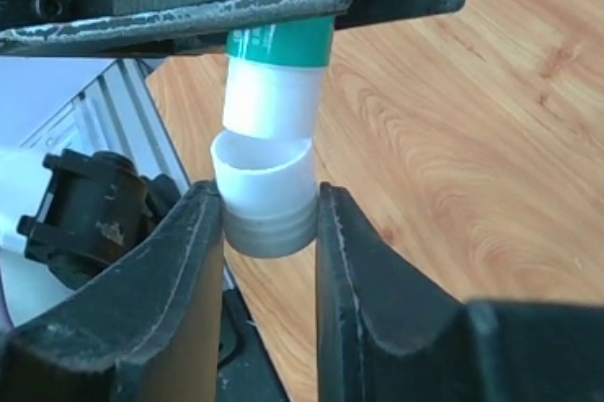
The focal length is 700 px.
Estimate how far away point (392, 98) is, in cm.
54.7
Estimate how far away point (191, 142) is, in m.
0.657
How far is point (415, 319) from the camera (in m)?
0.077
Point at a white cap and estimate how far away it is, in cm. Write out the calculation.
Position in the image: (265, 167)
Endpoints: (221, 194), (315, 194)
Size in the image = 315 - 221 = 94 px
True size ≈ 1.8 cm
Depth = focal length × true size / size in the image = 700 × 1.8 / 94 = 13.4 cm
